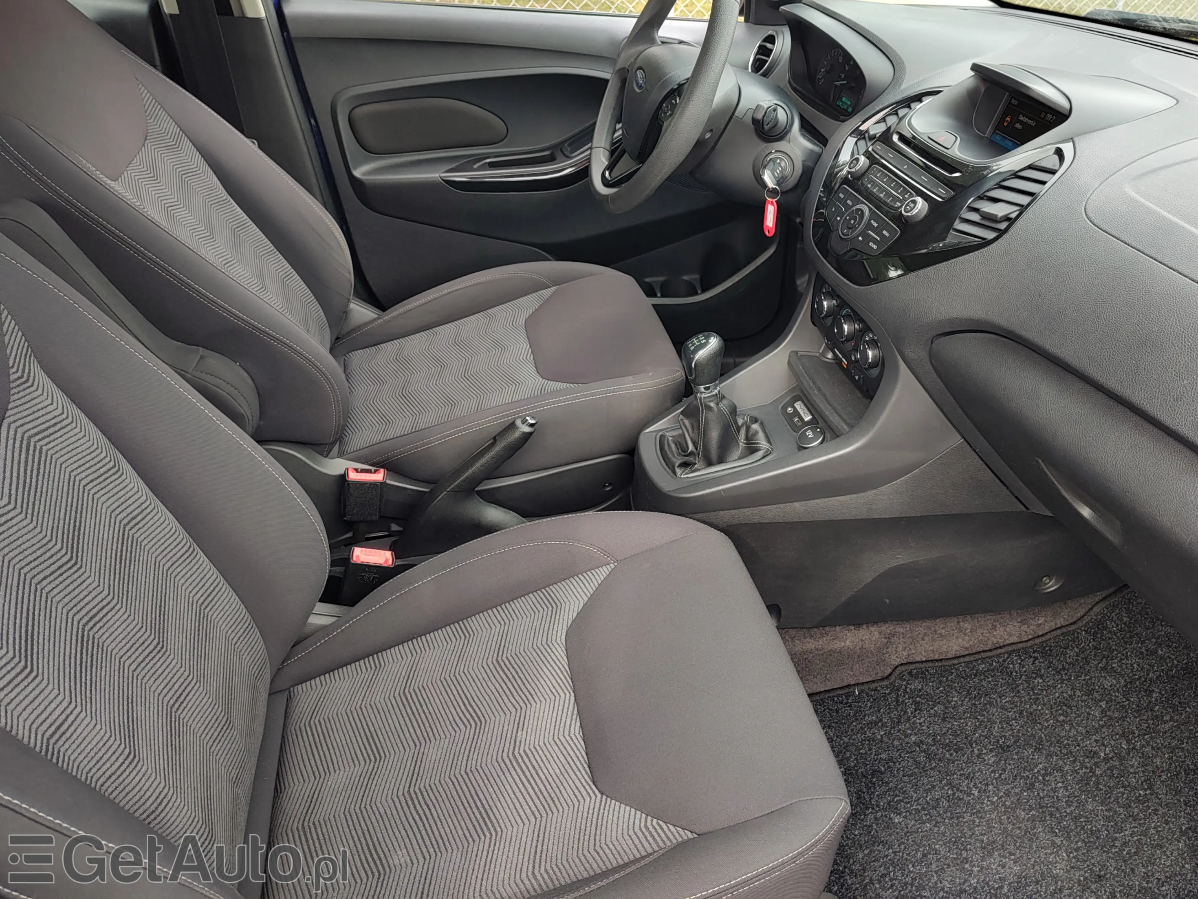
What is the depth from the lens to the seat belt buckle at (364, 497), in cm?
111.9
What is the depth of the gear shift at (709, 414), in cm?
110.3
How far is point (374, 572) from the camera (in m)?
1.004
